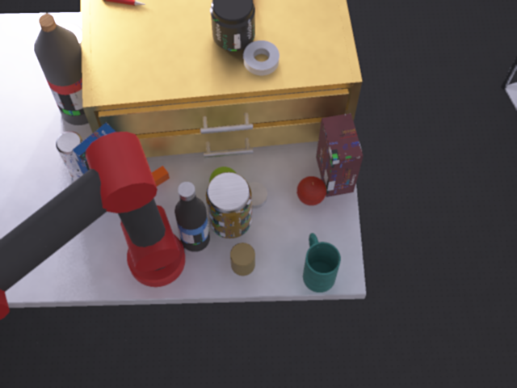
From this vantage point, how far off is the block @ <160, 175>, in m? Roughly is fine. -> Around 1.6 metres.
What is the depth value of the spot at <211, 212>, in m? Roughly is fine. -> Around 1.5 metres.
Estimate the real-world distance between the mug @ <321, 263> and the block @ <160, 175>. (in m) Roughly is fine. -> My estimate is 0.4 metres.
the depth at the bottle @ <61, 67>, in m? Roughly is fine. -> Roughly 1.5 metres from the viewpoint.
Could you tell me how far apart the bottle @ <61, 67> and the box @ <338, 154> really are, in m? Roughly is fine. -> Somewhere around 0.6 metres.
So how far away from us is the mug @ <321, 263> in this picture, in m? Roughly is fine. -> Roughly 1.6 metres from the viewpoint.
How far from the camera would you say the box @ <338, 154> is, in m? Roughly is fine. -> The camera is 1.5 metres from the box @ <338, 154>.
Looking at this photo, would you say the spot at <443, 36> is nearer to the camera than the spot at <165, 257>? -> no
